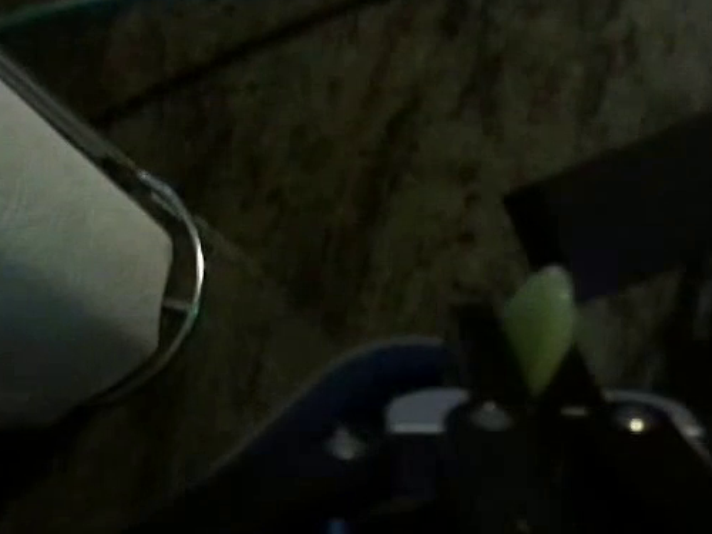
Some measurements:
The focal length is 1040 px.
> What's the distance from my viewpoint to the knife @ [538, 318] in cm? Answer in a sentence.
I'd say 16.0 cm.
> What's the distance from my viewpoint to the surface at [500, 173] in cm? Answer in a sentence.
Its depth is about 48.6 cm.
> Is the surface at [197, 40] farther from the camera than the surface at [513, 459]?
yep
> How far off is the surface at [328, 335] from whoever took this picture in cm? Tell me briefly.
About 48.4 cm from the camera.
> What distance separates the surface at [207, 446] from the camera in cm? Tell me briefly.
Maybe 48.3 cm.
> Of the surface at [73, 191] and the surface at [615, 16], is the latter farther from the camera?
yep
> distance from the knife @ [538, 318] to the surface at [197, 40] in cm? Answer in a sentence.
It comes to 42.9 cm.
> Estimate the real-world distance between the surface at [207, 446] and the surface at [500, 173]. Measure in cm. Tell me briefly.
Looks like 18.6 cm.
